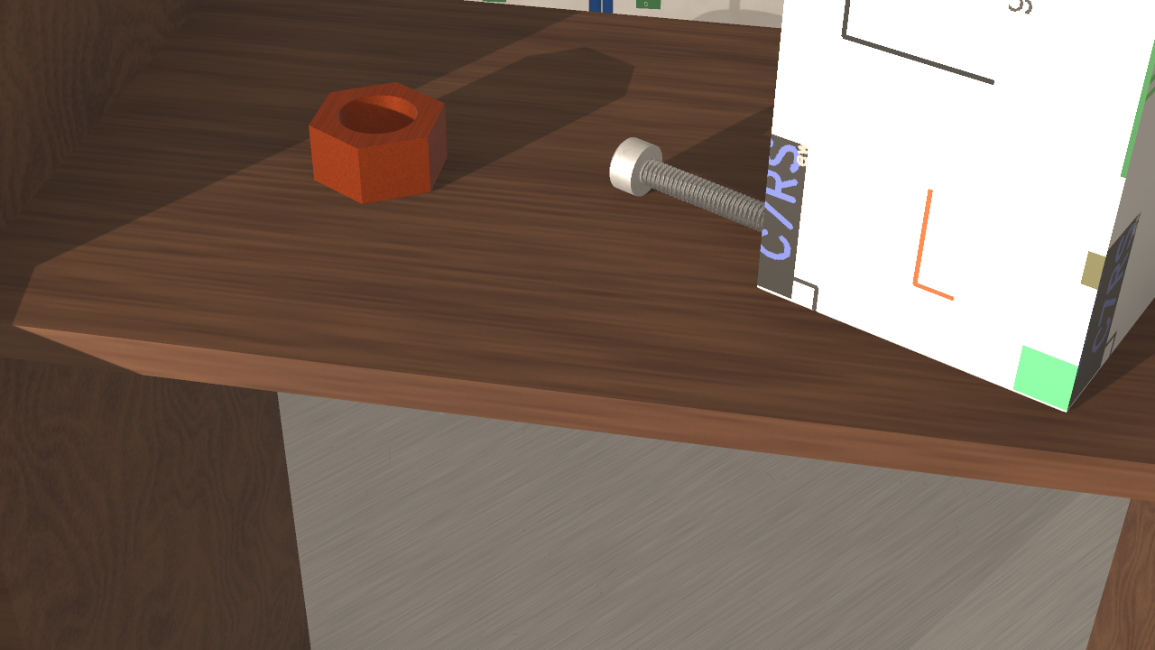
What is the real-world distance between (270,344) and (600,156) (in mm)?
93

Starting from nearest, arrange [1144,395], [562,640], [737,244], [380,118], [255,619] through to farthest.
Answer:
[1144,395] → [737,244] → [380,118] → [255,619] → [562,640]

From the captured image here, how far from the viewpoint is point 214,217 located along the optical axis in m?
0.327

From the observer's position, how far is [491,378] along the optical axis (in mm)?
284

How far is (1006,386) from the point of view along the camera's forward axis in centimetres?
28.2

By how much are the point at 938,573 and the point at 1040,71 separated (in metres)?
0.409

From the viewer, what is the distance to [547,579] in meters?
0.623

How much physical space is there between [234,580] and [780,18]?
2399 mm

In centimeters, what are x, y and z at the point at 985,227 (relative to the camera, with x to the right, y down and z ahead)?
(7.0, -1.7, 26.9)

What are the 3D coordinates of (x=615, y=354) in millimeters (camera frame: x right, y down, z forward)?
(7, 5, 291)

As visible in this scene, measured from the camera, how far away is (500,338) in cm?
29.4

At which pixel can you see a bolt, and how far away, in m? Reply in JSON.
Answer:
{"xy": [649, 172], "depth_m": 0.329}

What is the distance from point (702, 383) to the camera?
0.284 meters

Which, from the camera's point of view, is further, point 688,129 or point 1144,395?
point 688,129

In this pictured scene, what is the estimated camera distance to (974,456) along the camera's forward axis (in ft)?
0.897

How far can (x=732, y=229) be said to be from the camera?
12.79 inches

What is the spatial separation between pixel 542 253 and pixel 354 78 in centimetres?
8.7

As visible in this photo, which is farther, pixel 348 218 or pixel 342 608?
pixel 342 608
